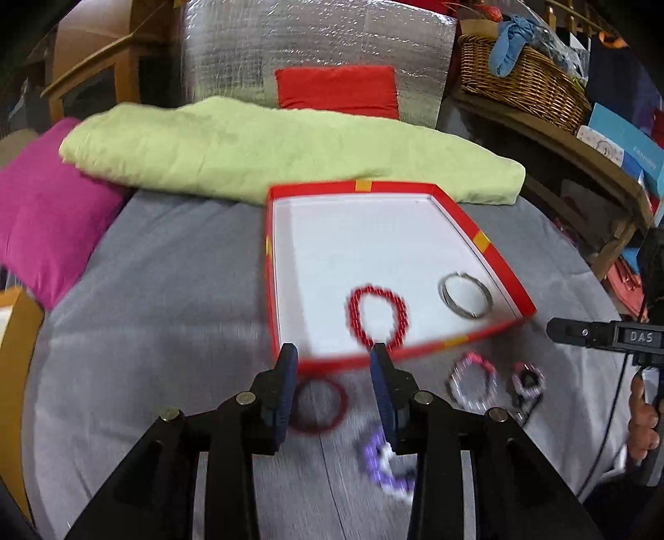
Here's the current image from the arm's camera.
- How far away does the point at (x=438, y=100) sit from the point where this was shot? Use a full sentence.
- From where the picture was taken, the point at (x=438, y=100) is about 72.3cm away.
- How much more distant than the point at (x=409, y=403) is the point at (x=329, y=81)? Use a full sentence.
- Subtracting the depth of the point at (x=409, y=403) from that of the point at (x=329, y=81) gives 56.0cm.
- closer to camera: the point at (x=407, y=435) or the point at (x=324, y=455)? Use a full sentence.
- Between the point at (x=407, y=435) and the point at (x=324, y=455), the one that comes first in depth is the point at (x=407, y=435).
